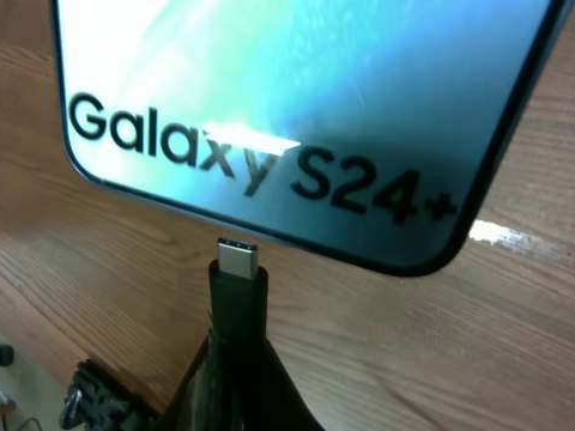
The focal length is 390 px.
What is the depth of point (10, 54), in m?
0.64
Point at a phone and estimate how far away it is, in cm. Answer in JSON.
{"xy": [303, 119], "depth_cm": 6.1}
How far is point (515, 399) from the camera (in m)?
0.33
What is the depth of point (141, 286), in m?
0.50
